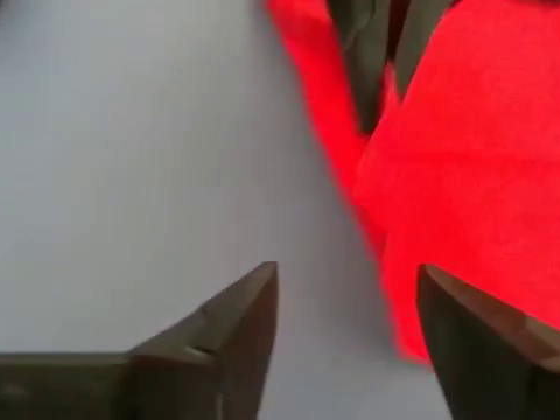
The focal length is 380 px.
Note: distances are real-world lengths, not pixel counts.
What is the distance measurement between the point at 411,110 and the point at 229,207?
117mm

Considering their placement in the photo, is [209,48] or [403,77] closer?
[403,77]

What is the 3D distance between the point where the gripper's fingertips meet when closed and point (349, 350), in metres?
0.08

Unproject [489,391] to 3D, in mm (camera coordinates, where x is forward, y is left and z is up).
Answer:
(68, -39, -34)

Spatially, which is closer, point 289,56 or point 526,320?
point 526,320

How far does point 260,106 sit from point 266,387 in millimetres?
149

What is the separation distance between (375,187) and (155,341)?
0.507ft

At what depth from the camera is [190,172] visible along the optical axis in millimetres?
211

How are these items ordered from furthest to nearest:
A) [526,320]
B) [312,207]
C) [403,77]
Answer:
[312,207] > [403,77] > [526,320]

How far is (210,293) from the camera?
0.611ft

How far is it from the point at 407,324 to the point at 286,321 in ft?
0.18

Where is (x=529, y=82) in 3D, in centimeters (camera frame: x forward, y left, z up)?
(21.8, -15.1, 7.7)

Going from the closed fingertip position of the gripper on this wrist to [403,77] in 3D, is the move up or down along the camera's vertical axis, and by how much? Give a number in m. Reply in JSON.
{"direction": "up", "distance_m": 0.074}

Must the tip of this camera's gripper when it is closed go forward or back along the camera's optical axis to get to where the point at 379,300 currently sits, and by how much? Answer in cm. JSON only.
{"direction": "forward", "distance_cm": 7.1}

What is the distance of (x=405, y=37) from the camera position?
0.485 ft

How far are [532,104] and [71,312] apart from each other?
10.65 inches

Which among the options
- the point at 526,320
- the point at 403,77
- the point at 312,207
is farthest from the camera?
the point at 312,207

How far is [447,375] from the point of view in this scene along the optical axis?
3.32 inches

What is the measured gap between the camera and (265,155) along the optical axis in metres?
0.21

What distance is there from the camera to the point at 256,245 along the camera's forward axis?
194 millimetres

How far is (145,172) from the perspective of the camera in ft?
0.70

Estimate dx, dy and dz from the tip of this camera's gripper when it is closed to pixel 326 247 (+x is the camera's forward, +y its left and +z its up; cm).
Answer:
(8.3, -0.3, 0.0)

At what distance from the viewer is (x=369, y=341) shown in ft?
0.57

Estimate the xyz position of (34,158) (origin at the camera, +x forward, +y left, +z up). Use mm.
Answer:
(221, 133, 28)

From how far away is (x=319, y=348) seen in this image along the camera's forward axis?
0.568ft

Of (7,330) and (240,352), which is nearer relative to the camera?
(240,352)

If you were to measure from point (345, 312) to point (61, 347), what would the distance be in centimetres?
13.1
